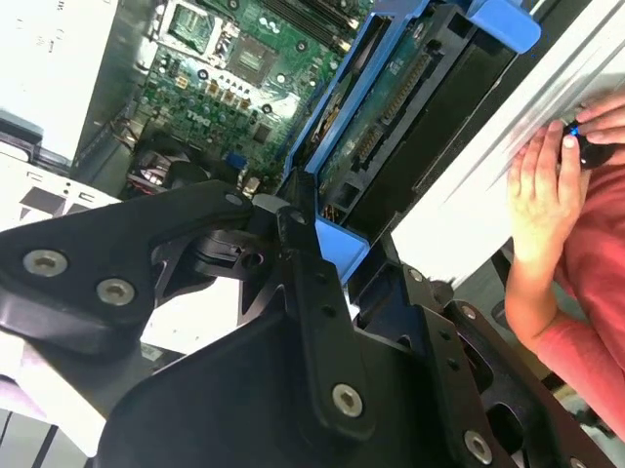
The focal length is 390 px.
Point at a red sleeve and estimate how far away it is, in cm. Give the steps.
Location: (571, 348)
Edge pixels: (578, 392), (613, 357)
Size in pixels = sqrt((613 - 578)^2 + (392 - 357)^2) = 49 px
True size: about 7.9 cm
Distance = focal length * true size / size in pixels = 390 * 7.9 / 49 = 62.9 cm
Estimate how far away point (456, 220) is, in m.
0.57
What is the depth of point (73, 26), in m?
0.25
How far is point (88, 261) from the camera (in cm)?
6.9
